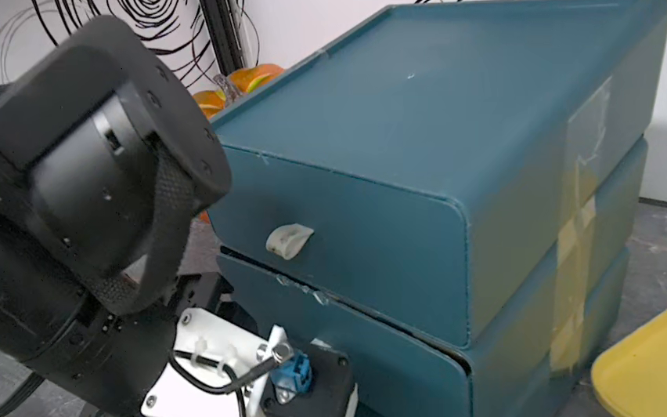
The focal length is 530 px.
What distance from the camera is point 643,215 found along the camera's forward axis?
0.537m

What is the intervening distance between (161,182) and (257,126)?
0.140 meters

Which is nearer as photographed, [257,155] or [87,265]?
[87,265]

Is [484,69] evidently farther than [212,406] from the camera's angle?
Yes

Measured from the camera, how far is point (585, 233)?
306 mm

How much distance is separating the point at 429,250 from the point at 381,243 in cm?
2.5

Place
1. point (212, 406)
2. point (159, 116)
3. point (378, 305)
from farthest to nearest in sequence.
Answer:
point (378, 305)
point (212, 406)
point (159, 116)

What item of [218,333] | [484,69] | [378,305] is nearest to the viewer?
[218,333]

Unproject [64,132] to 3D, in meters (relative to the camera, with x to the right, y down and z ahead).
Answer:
(-0.086, -0.022, 0.163)

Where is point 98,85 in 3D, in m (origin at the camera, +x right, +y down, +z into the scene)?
(-0.073, -0.035, 0.159)

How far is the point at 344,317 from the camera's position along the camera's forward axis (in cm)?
28.0

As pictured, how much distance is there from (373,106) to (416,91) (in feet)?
0.075

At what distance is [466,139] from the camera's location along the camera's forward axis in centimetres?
23.7

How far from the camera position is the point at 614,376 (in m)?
0.388

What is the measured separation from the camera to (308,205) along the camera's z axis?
0.261 m

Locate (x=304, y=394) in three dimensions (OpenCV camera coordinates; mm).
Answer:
(-12, 68, 199)

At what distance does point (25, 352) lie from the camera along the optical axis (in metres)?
0.186

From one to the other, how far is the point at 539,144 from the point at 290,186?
10.9 cm

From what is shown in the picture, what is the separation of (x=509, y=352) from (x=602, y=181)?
0.107 meters

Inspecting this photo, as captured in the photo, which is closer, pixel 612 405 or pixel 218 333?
pixel 218 333

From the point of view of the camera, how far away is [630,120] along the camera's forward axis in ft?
1.042

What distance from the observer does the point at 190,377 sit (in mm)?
216
